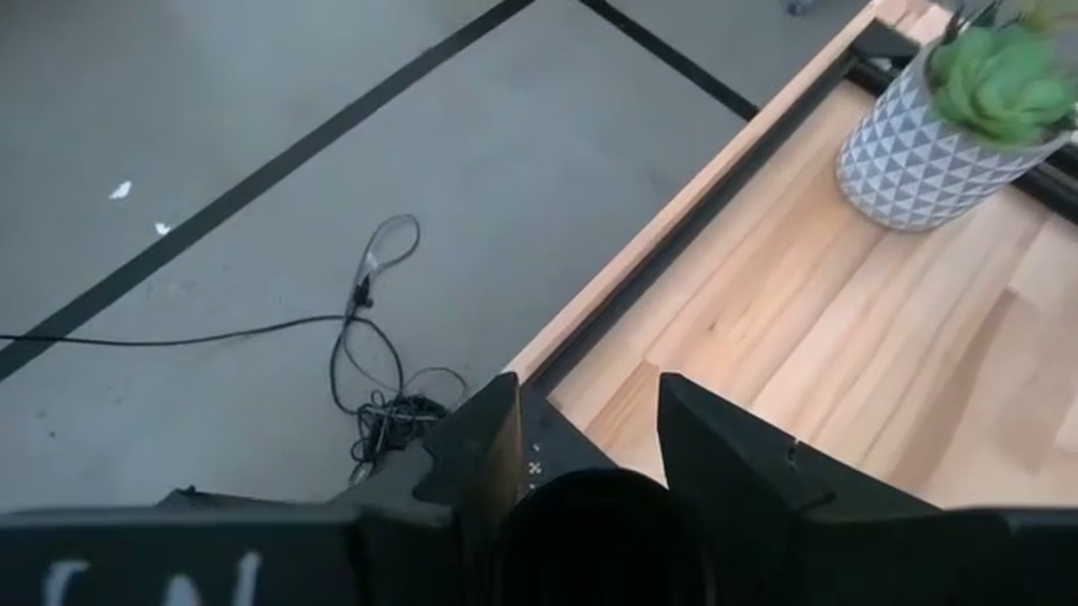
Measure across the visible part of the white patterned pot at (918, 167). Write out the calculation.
Actual size ≈ 12.3 cm
Edges: (876, 101), (991, 193)
Size in pixels = √((991 − 876)² + (193 − 101)²) = 147 px
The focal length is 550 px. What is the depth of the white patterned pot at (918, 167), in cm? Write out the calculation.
Distance = focal length × actual size ÷ size in pixels = 550 × 12.3 ÷ 147 = 46.0 cm
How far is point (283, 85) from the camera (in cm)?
159.9
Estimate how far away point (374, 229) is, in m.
1.44
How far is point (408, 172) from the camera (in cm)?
151.8
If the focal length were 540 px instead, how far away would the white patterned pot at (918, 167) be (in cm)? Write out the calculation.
Distance = focal length × actual size ÷ size in pixels = 540 × 12.3 ÷ 147 = 45.2 cm
